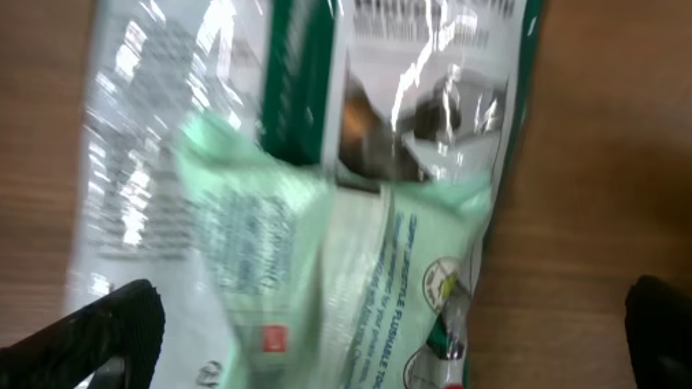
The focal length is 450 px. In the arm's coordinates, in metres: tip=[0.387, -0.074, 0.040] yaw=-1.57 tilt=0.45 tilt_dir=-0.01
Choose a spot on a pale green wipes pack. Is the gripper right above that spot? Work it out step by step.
Pale green wipes pack: at (335, 258)
Going straight down, the gripper lands at: (391, 247)
Offset right in the image ≈ -0.014 m
Offset up in the image ≈ 0.007 m, ignoring height (the point only appears below the landing spot because of the viewpoint)
Image right, in the arm's axes = (cos(yaw), sin(yaw)) = (cos(-1.57), sin(-1.57)) = (0.001, -1.000)
Image up, in the arm's axes = (-sin(yaw), cos(yaw)) = (1.000, 0.001)
Move = offset right × image right + offset up × image up = -0.014 × (0.001, -1.000) + 0.007 × (1.000, 0.001) = (0.007, 0.014) m
Target = tip + move = (0.387, -0.074) + (0.007, 0.014) = (0.394, -0.060) m
Length of the move = √(0.007² + 0.014²) = 0.016 m
Lined up (within 0.02 m)? 0.016 < 0.02, so yes
